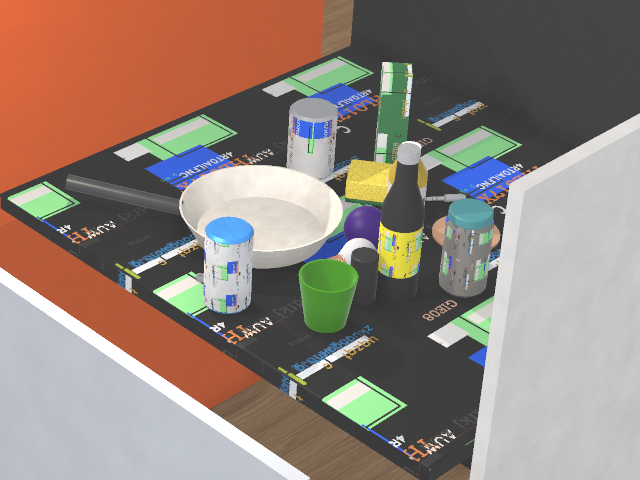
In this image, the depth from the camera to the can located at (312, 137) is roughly 2.7 m.
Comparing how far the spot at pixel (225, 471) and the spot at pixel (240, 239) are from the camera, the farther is the spot at pixel (240, 239).
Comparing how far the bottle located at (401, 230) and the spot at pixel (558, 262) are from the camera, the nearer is the spot at pixel (558, 262).
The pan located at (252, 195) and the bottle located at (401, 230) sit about 0.3 m from each other.
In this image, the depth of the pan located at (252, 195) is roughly 2.7 m.
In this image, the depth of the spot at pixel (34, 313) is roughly 2.2 m.
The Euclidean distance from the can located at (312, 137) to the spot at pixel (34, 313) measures 0.6 m.
